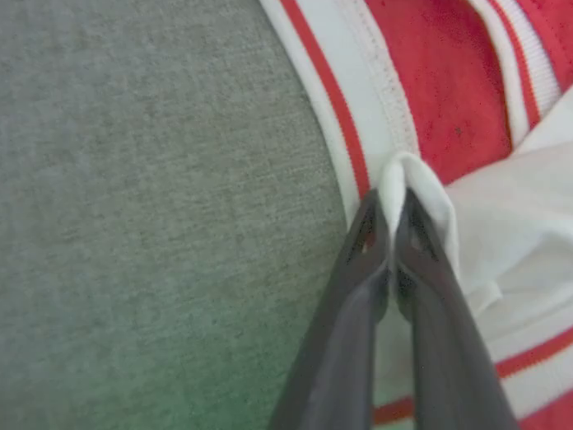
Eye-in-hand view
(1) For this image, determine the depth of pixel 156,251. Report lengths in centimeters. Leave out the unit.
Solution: 10.5
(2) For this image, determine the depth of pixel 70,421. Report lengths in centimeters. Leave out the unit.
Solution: 10.9
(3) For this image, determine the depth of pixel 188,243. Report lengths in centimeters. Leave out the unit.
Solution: 10.3
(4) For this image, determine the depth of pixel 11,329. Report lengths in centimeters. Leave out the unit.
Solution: 11.0
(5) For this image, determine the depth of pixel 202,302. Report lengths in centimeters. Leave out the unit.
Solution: 10.3
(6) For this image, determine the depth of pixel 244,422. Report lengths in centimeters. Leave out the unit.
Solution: 10.1
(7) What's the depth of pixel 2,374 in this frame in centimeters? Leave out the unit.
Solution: 11.1
